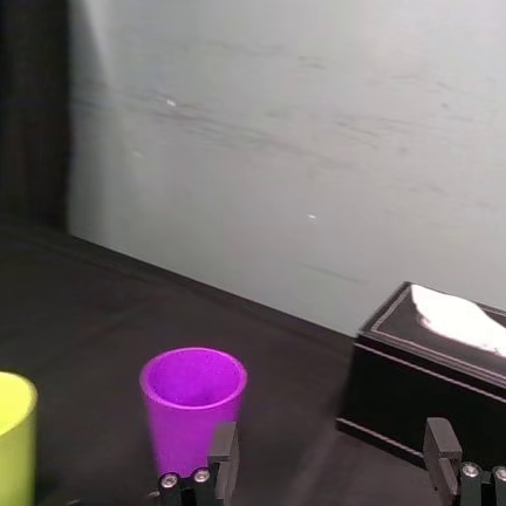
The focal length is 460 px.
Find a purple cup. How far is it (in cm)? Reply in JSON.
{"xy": [192, 385], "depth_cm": 32.8}
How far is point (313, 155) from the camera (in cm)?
75.1
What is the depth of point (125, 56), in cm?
86.1
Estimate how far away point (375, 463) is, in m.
0.36
